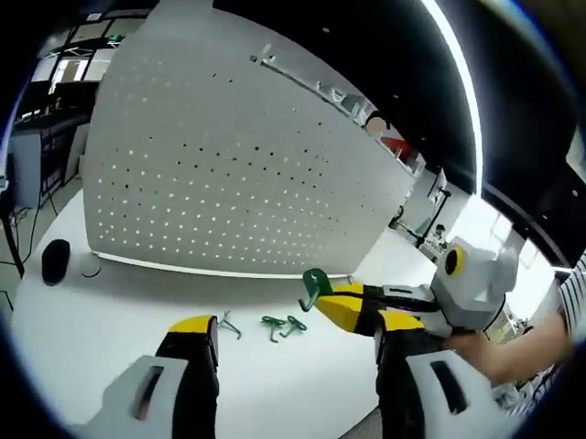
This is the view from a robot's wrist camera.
From the camera, how far is the spot at pixel (x=358, y=135)? 32.5 centimetres
Checking: how far is the spot at pixel (x=428, y=170) from my camera right now? 424.3 centimetres
How much more distant from the viewpoint is the spot at pixel (x=341, y=220) than the spot at pixel (x=317, y=147)? 13.1 centimetres
Quick check: how far is the spot at pixel (x=358, y=135) from the spot at pixel (x=283, y=368)? 42.8 centimetres
What depth does the camera see the spot at pixel (x=201, y=159) at? 24.0 centimetres
I want the one farther from the camera, the spot at pixel (x=283, y=368) or the spot at pixel (x=298, y=270). The spot at pixel (x=298, y=270)
How far is the spot at pixel (x=341, y=220) located from the spot at pixel (x=298, y=270)? 16.0 centimetres
